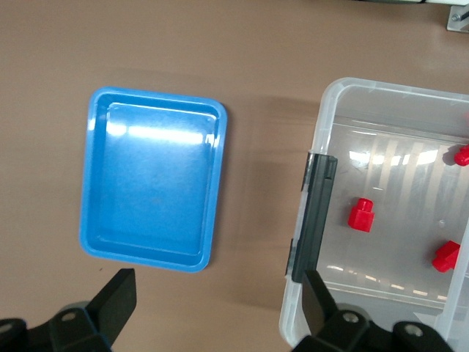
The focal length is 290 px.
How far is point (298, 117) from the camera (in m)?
0.535
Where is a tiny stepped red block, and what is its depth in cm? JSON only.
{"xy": [447, 254], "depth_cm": 52.1}
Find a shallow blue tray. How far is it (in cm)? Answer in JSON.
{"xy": [154, 154], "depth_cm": 56.1}
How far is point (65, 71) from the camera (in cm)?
55.7
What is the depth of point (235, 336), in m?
0.590
